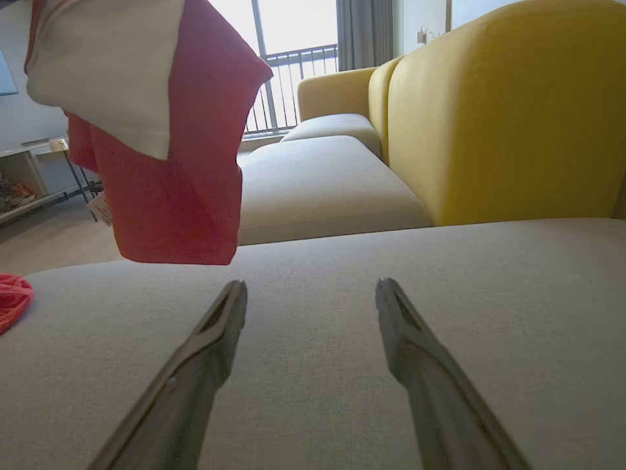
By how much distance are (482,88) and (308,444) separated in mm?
539

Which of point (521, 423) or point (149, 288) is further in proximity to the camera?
point (149, 288)

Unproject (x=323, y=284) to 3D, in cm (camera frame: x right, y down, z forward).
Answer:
(1.1, 5.5, 36.0)

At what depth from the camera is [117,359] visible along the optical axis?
0.968 ft

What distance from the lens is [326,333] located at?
0.291 m

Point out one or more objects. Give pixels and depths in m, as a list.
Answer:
- rounded yellow backrest (513, 111): 0.496 m

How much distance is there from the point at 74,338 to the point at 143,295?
0.274 feet

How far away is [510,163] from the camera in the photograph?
528 millimetres

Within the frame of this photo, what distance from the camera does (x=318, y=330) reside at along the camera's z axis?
0.296m

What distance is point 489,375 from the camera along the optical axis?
9.16 inches

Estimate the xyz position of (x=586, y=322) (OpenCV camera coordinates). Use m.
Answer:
(0.220, 0.071, 0.260)

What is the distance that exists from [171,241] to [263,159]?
0.955m

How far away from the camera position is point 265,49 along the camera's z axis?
325.3 cm

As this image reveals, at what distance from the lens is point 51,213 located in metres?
2.340

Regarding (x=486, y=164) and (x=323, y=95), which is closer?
(x=486, y=164)

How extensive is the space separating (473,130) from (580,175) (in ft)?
0.572

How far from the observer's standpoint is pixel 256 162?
1.148 meters
